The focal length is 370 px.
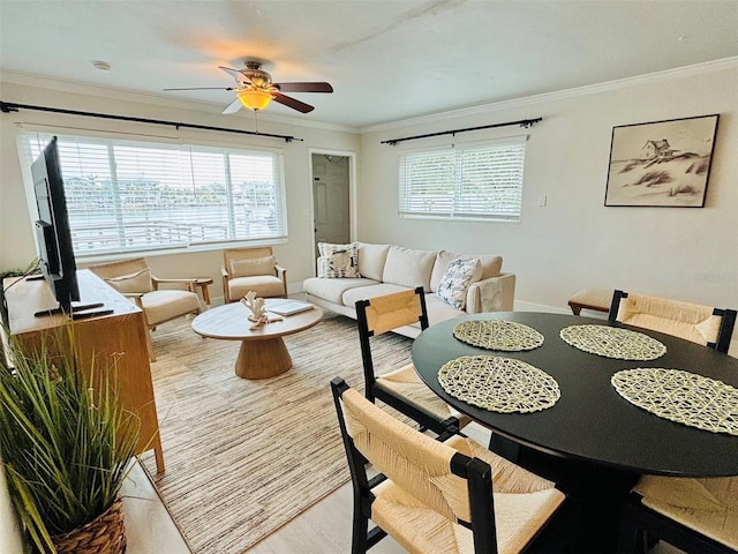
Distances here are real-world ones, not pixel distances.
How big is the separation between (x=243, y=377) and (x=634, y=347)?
2538mm

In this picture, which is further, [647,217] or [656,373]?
[647,217]

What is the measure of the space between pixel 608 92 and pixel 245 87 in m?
3.45

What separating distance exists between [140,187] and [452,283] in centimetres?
360

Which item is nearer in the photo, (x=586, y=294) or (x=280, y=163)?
(x=586, y=294)

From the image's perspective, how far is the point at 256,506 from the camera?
169cm

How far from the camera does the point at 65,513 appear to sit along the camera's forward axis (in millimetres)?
1213

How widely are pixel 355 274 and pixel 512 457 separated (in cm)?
307

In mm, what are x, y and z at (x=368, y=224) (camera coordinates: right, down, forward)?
(-10, -898, 6316)

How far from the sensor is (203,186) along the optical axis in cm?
463

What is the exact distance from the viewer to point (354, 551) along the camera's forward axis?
115 centimetres

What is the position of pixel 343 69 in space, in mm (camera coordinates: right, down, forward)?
(-230, -1837, 3275)

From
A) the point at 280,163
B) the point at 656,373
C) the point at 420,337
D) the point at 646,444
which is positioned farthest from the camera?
the point at 280,163

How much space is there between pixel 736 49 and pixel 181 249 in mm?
5522

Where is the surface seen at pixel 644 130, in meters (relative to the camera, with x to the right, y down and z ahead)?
(2.60, -1.38, 3.49)

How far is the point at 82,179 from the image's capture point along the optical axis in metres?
3.79

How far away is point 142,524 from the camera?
1.60m

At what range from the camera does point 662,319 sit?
69.2 inches

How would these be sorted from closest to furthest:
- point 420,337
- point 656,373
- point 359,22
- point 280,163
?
point 656,373 < point 420,337 < point 359,22 < point 280,163

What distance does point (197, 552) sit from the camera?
57.8 inches

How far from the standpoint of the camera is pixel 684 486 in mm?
1101

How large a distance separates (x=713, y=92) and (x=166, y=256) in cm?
563
